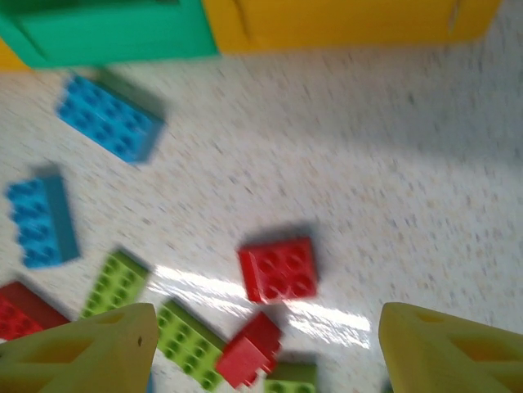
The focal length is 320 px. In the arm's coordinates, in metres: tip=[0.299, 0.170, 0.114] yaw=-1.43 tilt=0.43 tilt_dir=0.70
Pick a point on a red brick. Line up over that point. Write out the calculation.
Red brick: at (279, 268)
Going straight down, the gripper lands at: (304, 245)
Error right in the picture ≈ -0.014 m
Error up in the picture ≈ -0.013 m
Picture right, in the arm's axes = (cos(yaw), sin(yaw)) = (cos(-1.43), sin(-1.43)) = (0.140, -0.990)
Picture up, in the arm's axes = (-sin(yaw), cos(yaw)) = (0.990, 0.140)
Move = error right × picture right + error up × picture up = -0.014 × (0.140, -0.990) + (-0.013) × (0.990, 0.140) = (-0.015, 0.012) m
Target = tip + move = (0.299, 0.170) + (-0.015, 0.012) = (0.284, 0.182) m
Distance to move = √((-0.015)² + 0.012²) = 0.019 m
Lined up to begin with (within 0.02 m)? 0.019 < 0.02, so yes
